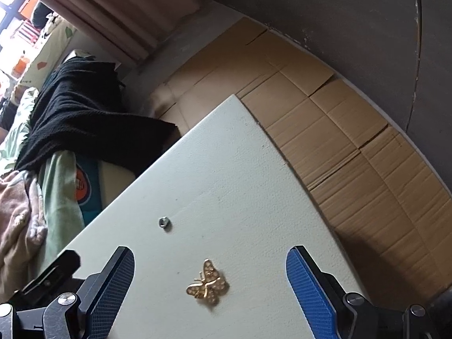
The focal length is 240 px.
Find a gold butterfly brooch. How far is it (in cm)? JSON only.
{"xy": [207, 283], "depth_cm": 20.8}
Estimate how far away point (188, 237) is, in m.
0.242
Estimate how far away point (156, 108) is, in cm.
114.7
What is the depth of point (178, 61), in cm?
119.1
